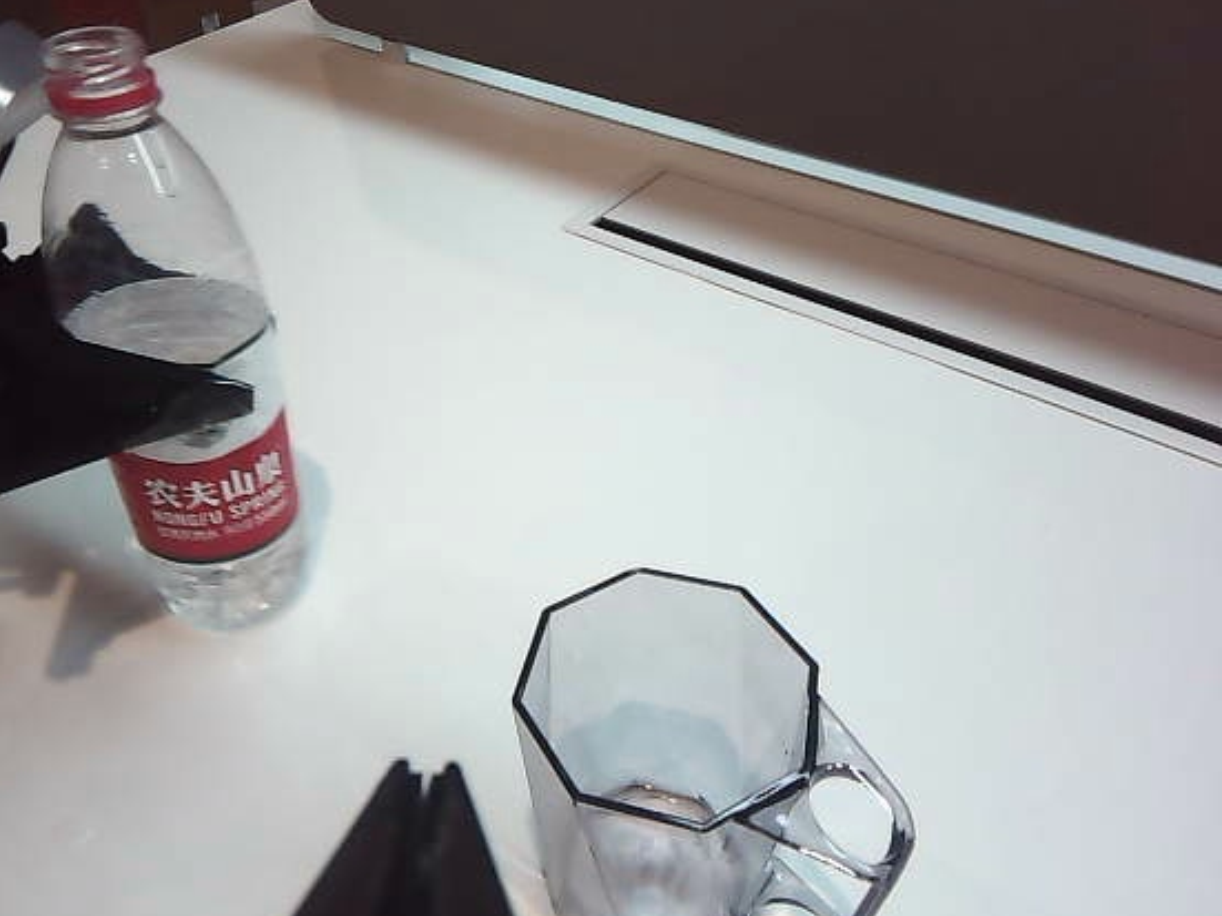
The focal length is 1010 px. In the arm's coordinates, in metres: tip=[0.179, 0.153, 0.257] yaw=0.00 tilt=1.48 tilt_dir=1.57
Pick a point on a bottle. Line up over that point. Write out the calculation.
Bottle: pixel (149, 267)
Spot straight below the gripper: below the image
Gap right in the image ≈ -0.112 m
Gap up in the image ≈ 0.224 m
Image right, in the arm's axes = (cos(yaw), sin(yaw)) = (cos(0.00), sin(0.00)) = (1.000, 0.000)
Image up, in the arm's axes = (-sin(yaw), cos(yaw)) = (0.000, 1.000)
Move = gap right × image right + gap up × image up = -0.112 × (1.000, 0.000) + 0.224 × (0.000, 1.000) = (-0.112, 0.224) m
New position = tip + move = (0.179, 0.153) + (-0.112, 0.224) = (0.067, 0.377) m
Distance to move = √((-0.112)² + 0.224²) = 0.250 m
Already lined up (within 0.02 m)? 0.250 ≥ 0.02, so no
